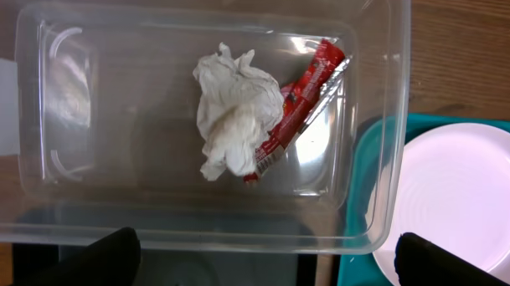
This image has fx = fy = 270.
Range to the teal tray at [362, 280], in millimeters? A rough figure will do. Number only. -> 289
The teal tray, left or right of the fingertips, and how much, in millimeters? A rough figure will do. Number only. Positive means left. -> -101
how far r the fingers from the plate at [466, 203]
(in millimeters) A rough figure will do. Number only. -> 279
Please tell me how far I should go up or down in the tool frame to center on the teal tray. (in millimeters) A rough figure will do. Number only. Use signs: + is down. -> +184
